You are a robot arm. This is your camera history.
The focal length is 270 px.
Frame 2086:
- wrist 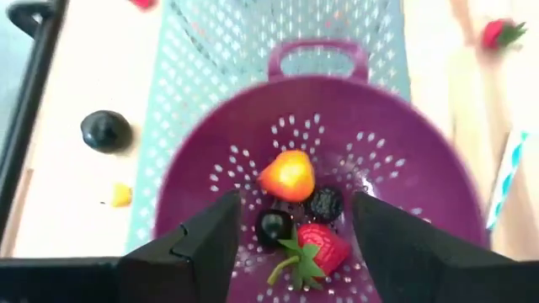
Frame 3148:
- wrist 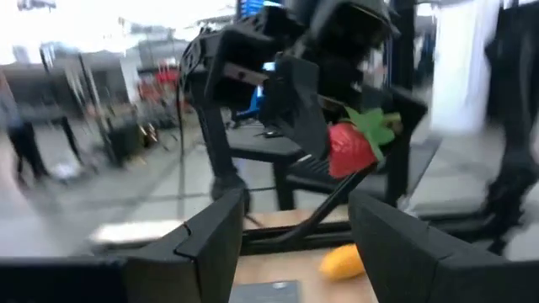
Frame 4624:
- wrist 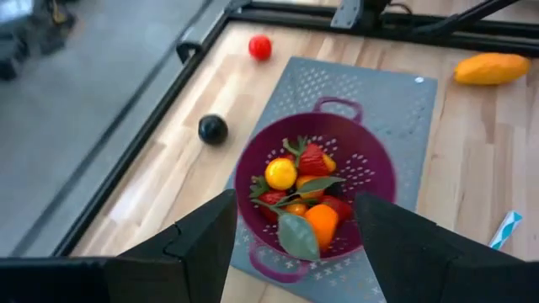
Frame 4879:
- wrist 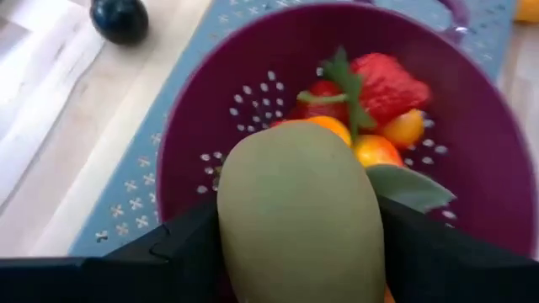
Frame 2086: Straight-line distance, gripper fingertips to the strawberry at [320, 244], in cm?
5.9 centimeters.
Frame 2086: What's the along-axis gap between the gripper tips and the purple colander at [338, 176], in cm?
6.2 centimeters.
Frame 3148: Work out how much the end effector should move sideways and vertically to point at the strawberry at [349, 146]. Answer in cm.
3.6 centimeters right / 0.4 centimeters up.
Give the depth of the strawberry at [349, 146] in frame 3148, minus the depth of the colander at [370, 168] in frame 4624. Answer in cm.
-12.2 centimeters.
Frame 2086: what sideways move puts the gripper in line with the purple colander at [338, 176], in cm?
3.2 centimeters right.
